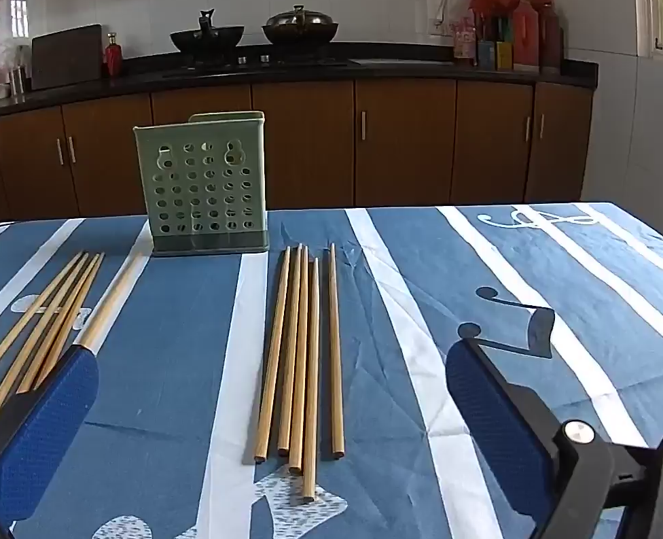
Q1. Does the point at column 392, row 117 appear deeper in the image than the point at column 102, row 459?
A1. yep

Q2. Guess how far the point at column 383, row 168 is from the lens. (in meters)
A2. 1.62m

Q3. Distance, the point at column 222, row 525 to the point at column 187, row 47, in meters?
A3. 1.73m

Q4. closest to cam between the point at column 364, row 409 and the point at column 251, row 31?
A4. the point at column 364, row 409

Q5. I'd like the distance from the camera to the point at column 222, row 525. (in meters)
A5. 0.19m

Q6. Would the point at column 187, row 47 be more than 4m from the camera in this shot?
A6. nope

